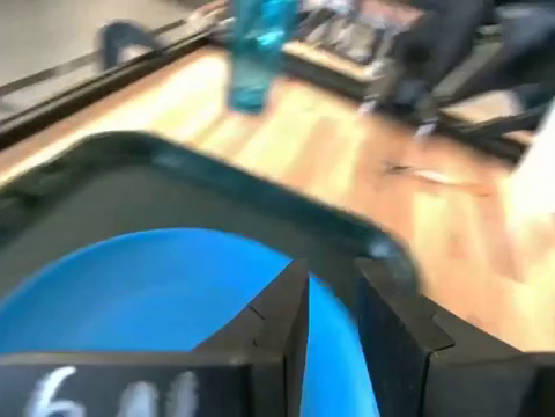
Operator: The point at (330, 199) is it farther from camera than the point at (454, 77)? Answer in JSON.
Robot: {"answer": true}
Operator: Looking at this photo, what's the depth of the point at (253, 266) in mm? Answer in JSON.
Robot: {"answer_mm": 307}
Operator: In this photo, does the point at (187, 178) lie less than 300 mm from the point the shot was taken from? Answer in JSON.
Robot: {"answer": false}
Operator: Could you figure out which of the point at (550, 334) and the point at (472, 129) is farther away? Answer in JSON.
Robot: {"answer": "point at (472, 129)"}
